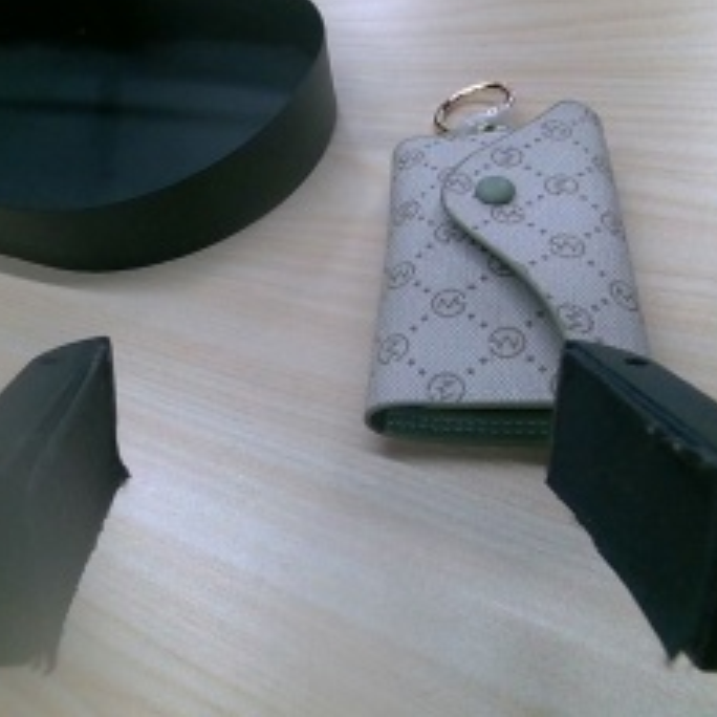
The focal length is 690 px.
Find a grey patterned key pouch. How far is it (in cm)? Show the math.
Position in the image: (507, 256)
Endpoints: (381, 306), (627, 255)
Apparent size = √((627 − 381)² + (306 − 255)²) = 251 px
Physical size ≈ 6.2 cm
Distance from the camera = focal length × physical size / apparent size = 690 × 6.2 / 251 = 17.0 cm
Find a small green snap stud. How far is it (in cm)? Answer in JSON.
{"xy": [492, 190], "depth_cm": 18.4}
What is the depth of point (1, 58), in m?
0.371
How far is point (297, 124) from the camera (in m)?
0.236
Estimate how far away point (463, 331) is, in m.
0.167
